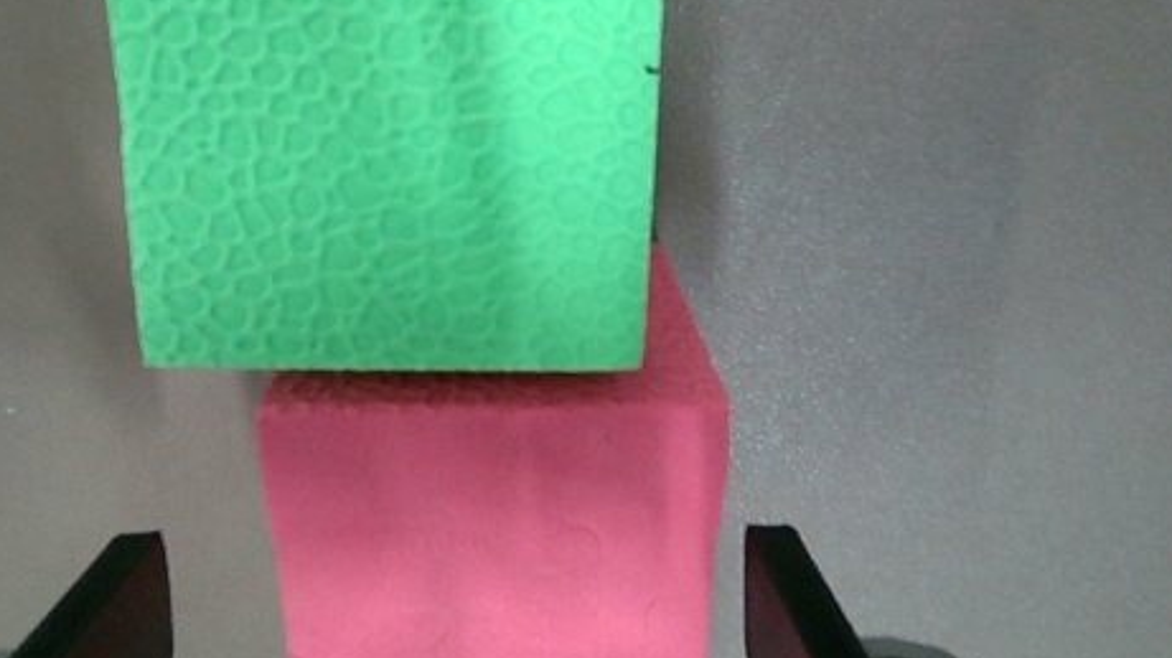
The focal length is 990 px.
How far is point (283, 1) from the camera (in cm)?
10.7
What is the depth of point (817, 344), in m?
0.187
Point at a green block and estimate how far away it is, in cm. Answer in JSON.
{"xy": [385, 95], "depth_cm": 11.0}
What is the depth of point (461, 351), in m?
0.118
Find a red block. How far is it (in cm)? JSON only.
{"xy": [491, 580], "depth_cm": 12.9}
